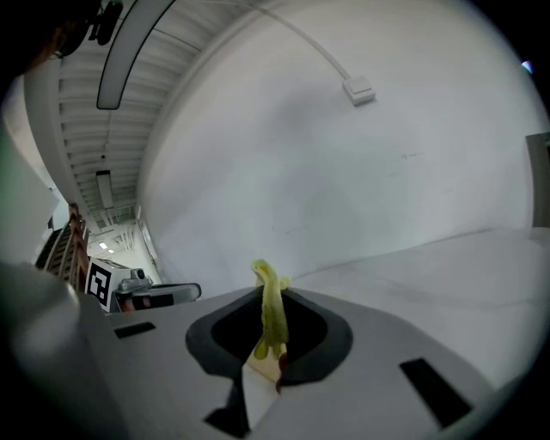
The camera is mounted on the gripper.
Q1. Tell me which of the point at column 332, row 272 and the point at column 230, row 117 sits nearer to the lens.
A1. the point at column 332, row 272

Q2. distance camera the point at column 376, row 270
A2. 0.340 metres

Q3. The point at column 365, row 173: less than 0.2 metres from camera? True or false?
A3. false

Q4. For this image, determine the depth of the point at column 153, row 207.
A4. 1.408 metres

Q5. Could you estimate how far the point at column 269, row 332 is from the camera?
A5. 0.080 metres

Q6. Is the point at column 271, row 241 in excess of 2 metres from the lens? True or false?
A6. false

